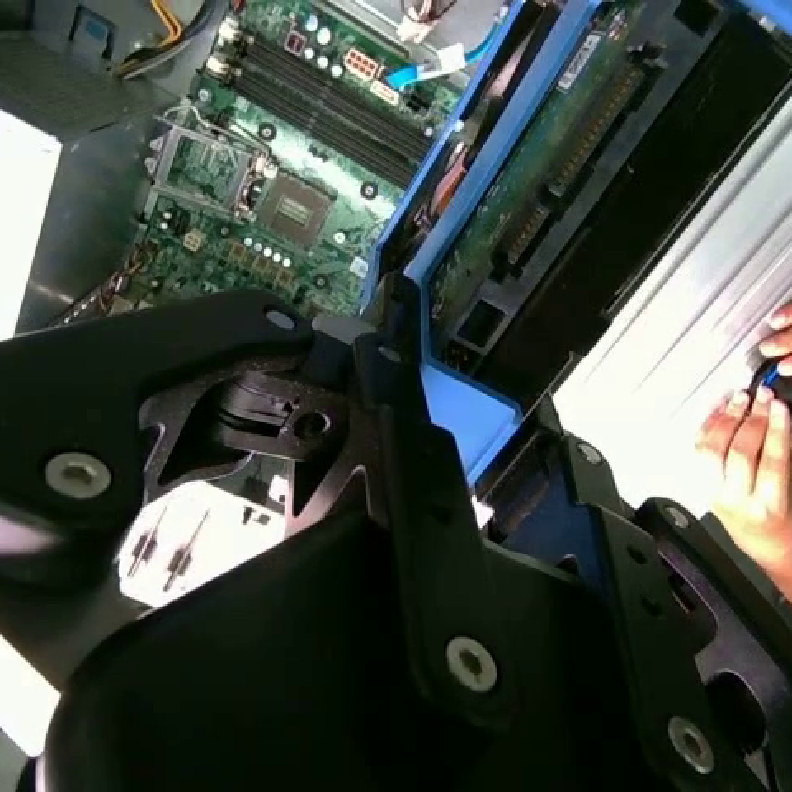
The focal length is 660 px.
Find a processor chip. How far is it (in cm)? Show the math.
Position in the image: (294, 210)
Edge pixels: (266, 196), (323, 224)
Size in the image = √((323 − 266)² + (224 − 196)²) = 64 px
True size ≈ 4.2 cm
Distance from the camera = focal length × true size / size in the image = 660 × 4.2 / 64 = 43.3 cm
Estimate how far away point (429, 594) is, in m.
0.071
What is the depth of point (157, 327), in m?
0.092
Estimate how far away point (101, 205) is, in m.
0.377
